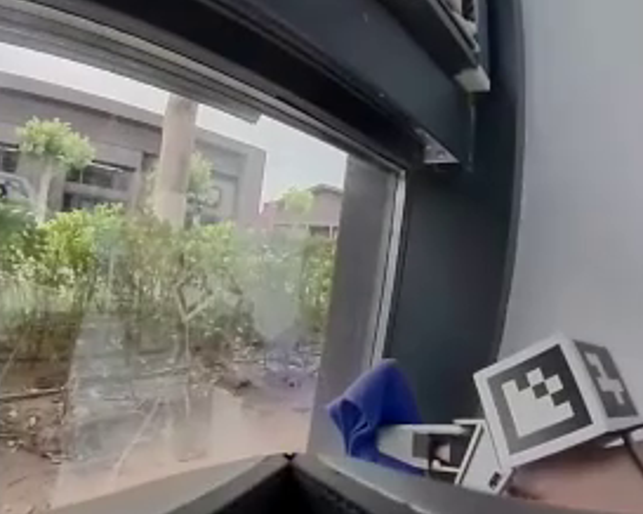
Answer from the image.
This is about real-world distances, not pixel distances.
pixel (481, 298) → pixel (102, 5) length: 378 mm.
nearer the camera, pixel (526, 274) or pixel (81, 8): Pixel (81, 8).
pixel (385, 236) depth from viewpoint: 411 mm.
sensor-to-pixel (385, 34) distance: 223 mm.
